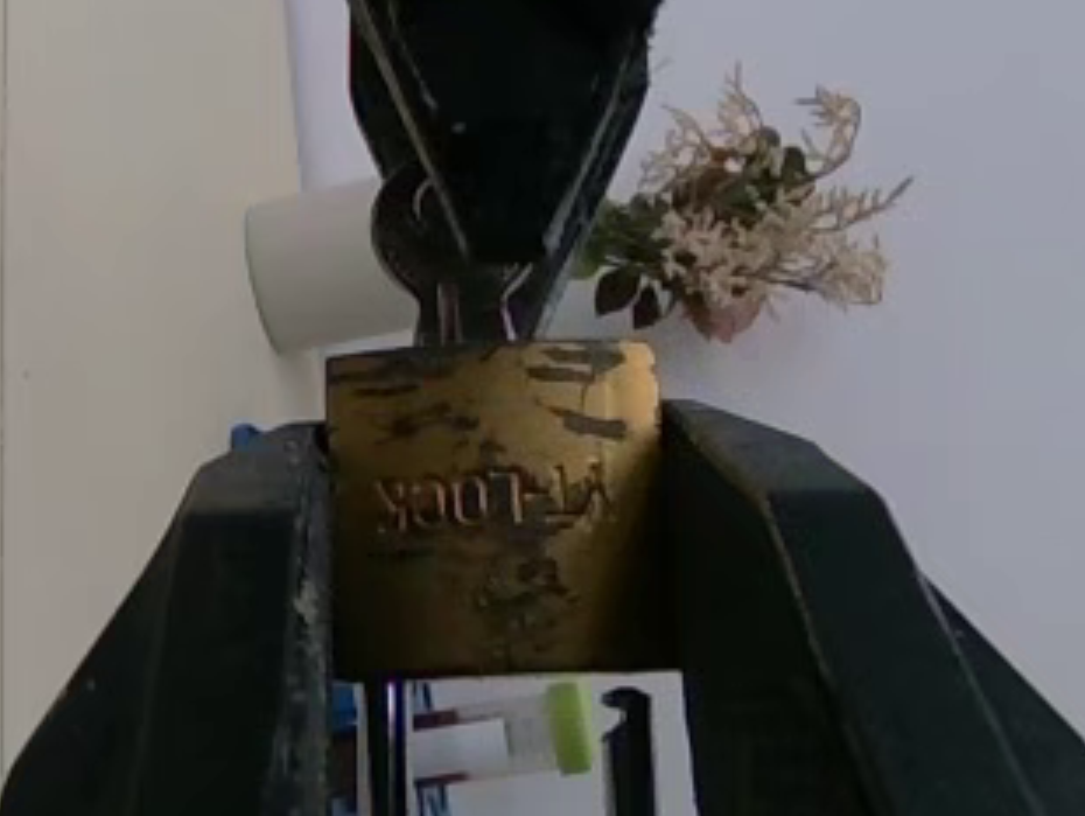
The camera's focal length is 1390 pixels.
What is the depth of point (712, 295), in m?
0.678
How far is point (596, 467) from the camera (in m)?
0.096
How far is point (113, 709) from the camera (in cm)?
7.0
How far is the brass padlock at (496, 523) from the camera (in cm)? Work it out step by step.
Real span ≈ 2.3 cm
Endpoints: (490, 343), (502, 675)
Apparent span = √((502 − 490)² + (675 − 343)²) = 332 px
Distance = focal length × real span ÷ apparent span = 1390 × 2.3 ÷ 332 = 9.6 cm
